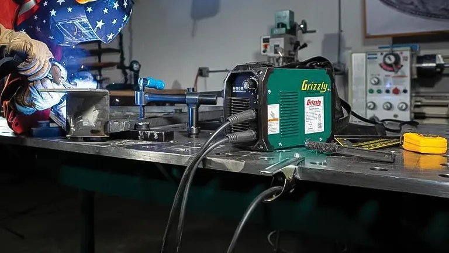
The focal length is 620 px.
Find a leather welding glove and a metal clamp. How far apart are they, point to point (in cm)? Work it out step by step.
Leather welding glove: at (42, 98), depth ≈ 216.1 cm
Metal clamp: at (178, 99), depth ≈ 218.5 cm
Difference in the image plane ≈ 47.1 cm
Depth difference = 218.5 - 216.1 = 2.4 cm
Total distance = √(difference in the image plane² + depth difference²) = √(47.1² + 2.4²) = 47.2 cm
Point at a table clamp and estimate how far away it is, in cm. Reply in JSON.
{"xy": [283, 175], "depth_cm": 163.5}
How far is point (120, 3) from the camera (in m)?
2.196
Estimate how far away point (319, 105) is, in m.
1.972
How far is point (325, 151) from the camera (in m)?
1.803
